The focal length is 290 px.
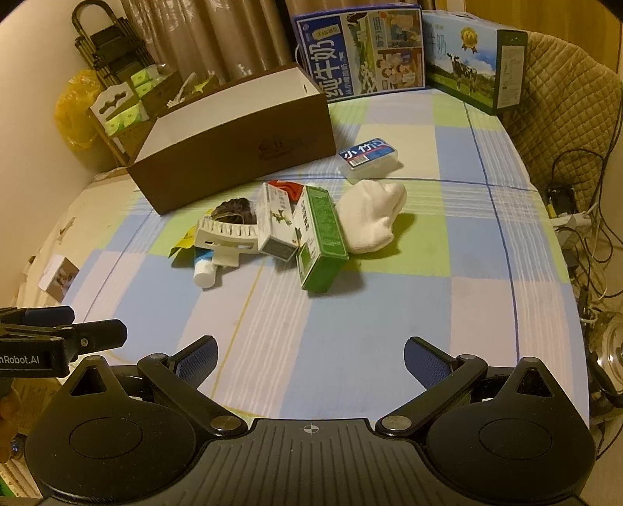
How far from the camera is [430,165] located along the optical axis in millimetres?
416

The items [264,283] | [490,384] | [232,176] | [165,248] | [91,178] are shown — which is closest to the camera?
[490,384]

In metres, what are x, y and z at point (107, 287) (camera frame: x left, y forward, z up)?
(0.345, 0.406, -0.032)

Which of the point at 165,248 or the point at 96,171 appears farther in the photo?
the point at 96,171

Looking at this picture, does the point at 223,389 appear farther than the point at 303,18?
No

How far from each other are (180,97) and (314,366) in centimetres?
141.8

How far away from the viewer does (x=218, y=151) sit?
16.53 inches

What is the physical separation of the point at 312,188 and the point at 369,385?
0.755 ft

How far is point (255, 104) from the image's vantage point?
588mm

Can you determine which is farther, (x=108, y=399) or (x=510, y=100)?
(x=510, y=100)

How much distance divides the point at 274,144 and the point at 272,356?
32.5 cm

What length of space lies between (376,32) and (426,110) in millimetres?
210

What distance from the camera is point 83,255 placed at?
3.204ft

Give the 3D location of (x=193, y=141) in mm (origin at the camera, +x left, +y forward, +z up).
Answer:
(182, 394, 197)

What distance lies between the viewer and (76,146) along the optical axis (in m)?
1.209

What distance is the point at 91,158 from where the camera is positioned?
1415 millimetres

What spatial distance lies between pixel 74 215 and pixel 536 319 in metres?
1.931

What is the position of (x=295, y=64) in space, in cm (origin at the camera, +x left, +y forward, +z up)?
(3.4, 52.5, 45.1)

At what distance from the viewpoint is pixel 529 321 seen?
9.54 inches

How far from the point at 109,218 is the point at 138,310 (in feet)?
3.373

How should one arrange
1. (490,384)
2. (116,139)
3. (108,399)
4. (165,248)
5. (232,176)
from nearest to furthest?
(108,399) < (490,384) < (165,248) < (232,176) < (116,139)

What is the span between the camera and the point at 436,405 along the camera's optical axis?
2.47 inches

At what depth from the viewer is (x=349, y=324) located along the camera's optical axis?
0.293 metres
